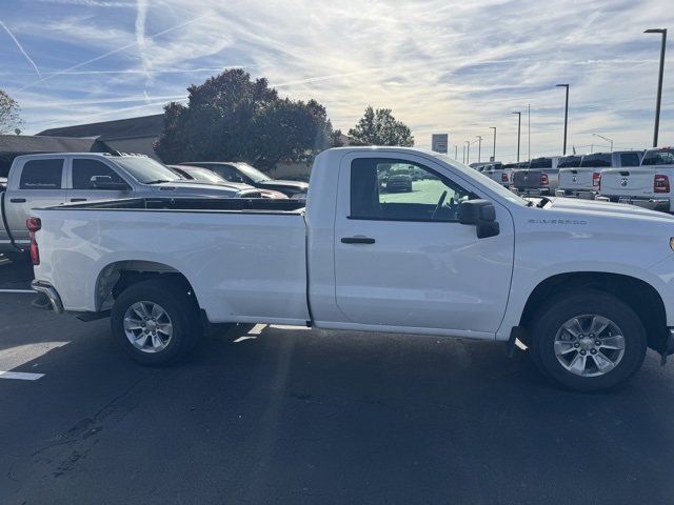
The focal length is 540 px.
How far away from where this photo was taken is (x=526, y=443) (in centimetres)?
357

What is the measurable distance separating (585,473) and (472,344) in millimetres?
2248

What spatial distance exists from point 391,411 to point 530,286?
142 centimetres

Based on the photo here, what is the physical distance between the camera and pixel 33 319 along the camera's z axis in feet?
21.4

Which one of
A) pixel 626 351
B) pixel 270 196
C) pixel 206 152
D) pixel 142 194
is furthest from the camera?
pixel 206 152

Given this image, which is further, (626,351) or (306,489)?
(626,351)

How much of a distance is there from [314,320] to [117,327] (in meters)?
1.85

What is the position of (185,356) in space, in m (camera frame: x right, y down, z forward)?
(-1.40, 0.96, 4.96)

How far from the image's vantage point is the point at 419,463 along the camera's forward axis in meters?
3.34

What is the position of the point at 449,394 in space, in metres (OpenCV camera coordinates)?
(0.90, 1.14, 4.32)

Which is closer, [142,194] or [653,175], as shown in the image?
[142,194]

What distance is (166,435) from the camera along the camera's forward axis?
12.2 feet

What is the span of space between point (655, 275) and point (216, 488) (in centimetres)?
336

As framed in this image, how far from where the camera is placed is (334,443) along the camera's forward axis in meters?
3.59

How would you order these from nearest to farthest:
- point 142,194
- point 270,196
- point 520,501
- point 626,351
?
point 520,501, point 626,351, point 142,194, point 270,196

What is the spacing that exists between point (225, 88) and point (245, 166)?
21.7 meters

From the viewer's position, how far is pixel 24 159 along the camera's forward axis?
9164 mm

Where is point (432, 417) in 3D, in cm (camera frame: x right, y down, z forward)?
(70, 121, 394)

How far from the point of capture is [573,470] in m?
3.26

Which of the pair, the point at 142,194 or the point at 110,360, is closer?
the point at 110,360

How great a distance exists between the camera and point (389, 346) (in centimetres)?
544

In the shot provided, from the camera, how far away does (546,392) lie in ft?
14.1

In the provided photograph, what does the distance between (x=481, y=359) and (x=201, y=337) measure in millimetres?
2702
